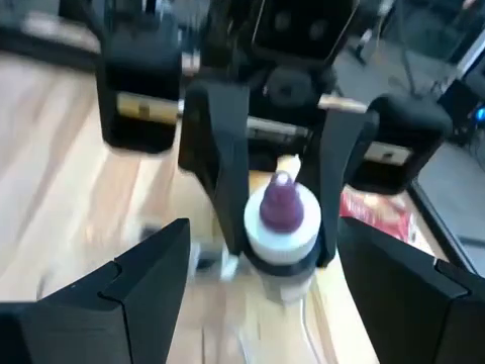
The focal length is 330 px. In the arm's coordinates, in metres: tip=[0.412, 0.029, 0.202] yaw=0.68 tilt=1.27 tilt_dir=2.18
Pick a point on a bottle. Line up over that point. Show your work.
Bottle: pixel (279, 228)
Spot straight below the gripper: (272, 234)
Offset right in the picture ≈ 0.003 m
Offset up in the picture ≈ 0.002 m
Picture right, in the arm's axes = (cos(yaw), sin(yaw)) = (cos(0.68), sin(0.68)) = (0.778, 0.629)
Picture up, in the arm's axes = (-sin(yaw), cos(yaw)) = (-0.629, 0.778)
Move = offset right × picture right + offset up × picture up = 0.003 × (0.778, 0.629) + 0.002 × (-0.629, 0.778) = (0.001, 0.003) m
New position = tip + move = (0.412, 0.029) + (0.001, 0.003) = (0.413, 0.032) m
Distance to move = √(0.001² + 0.003²) = 0.003 m
Lined up already (within 0.02 m)? 0.003 < 0.02, so yes
